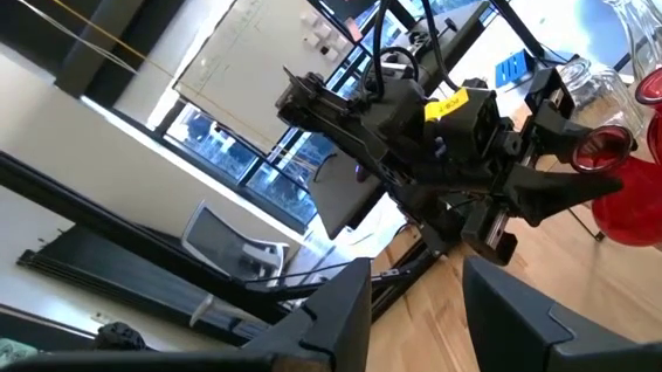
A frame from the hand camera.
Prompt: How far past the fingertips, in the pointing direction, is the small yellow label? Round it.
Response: About 10 inches

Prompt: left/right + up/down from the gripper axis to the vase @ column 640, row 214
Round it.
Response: Right 7 inches / down 2 inches

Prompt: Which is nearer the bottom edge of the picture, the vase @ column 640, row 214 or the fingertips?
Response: The fingertips

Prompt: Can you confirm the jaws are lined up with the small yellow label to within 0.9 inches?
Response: No

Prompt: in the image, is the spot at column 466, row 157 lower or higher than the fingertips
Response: Higher

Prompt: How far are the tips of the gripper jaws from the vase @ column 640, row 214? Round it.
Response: About 10 inches

